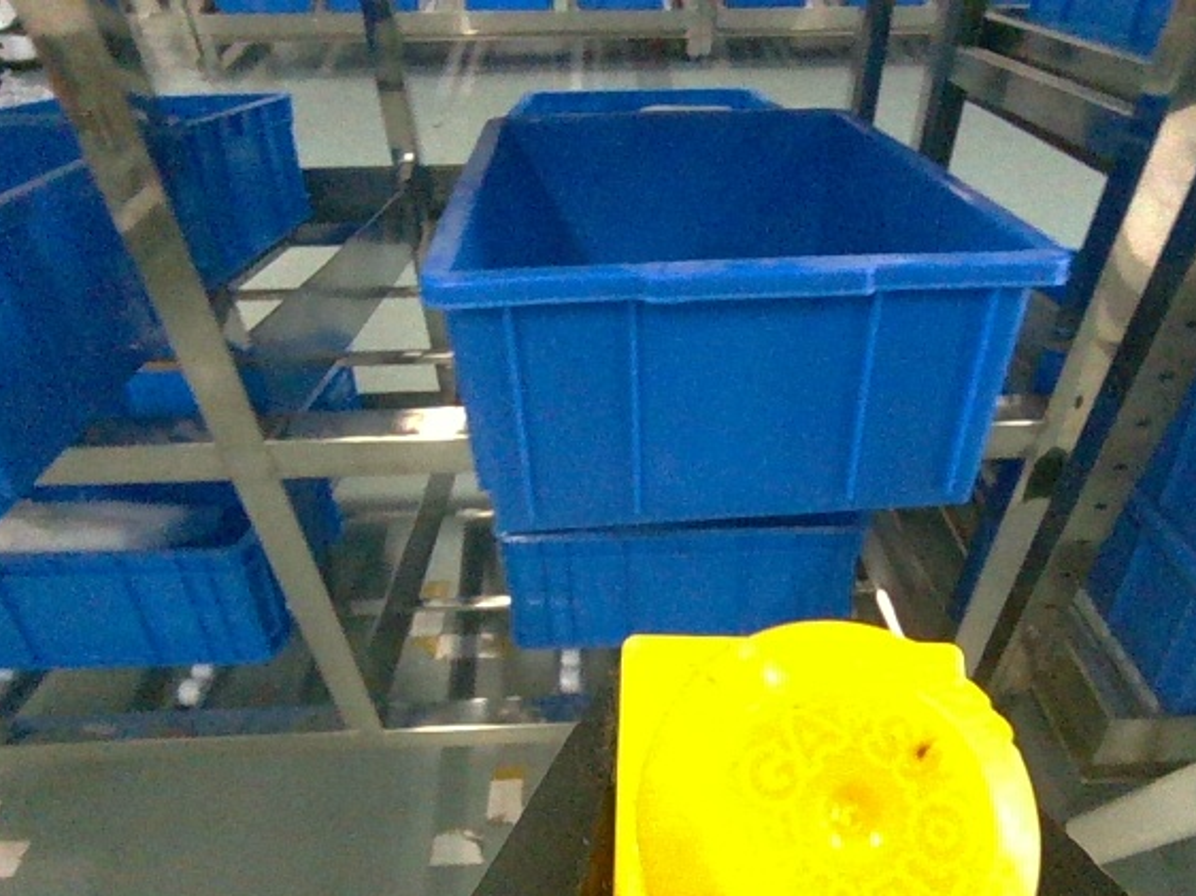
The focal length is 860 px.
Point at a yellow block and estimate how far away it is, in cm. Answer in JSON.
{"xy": [826, 826], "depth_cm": 6.3}
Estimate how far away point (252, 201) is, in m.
1.063
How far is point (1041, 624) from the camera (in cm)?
95.6
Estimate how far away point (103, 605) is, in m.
0.971
